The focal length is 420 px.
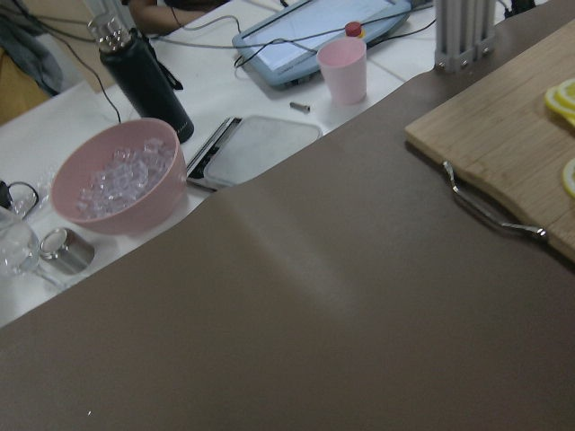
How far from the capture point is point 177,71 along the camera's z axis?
78.2 centimetres

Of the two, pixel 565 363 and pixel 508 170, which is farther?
pixel 508 170

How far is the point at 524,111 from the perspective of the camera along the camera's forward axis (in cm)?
40.3

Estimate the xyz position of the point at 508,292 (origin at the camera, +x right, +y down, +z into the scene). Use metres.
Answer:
(0.174, 0.059, 0.330)

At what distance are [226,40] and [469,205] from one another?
61.3 cm

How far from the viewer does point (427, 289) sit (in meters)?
0.344

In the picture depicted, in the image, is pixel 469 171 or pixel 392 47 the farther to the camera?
pixel 392 47

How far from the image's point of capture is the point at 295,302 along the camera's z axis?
36.0 centimetres

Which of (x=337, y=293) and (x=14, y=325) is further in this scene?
(x=14, y=325)

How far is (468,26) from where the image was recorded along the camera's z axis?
0.447 m

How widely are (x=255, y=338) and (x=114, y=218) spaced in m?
0.213

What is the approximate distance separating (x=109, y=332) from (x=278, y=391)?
0.167 meters

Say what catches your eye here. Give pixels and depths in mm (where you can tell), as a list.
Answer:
- pink cup (344, 69): 558 mm
- pink bowl (116, 174): 578 mm
- black bottle (143, 80)

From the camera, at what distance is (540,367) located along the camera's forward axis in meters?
0.299

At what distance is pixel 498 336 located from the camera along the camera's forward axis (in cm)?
31.5

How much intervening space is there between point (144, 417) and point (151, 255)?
14.7 centimetres

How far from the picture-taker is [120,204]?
21.28 inches

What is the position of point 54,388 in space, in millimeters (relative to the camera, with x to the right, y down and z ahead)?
(-203, 148, 361)
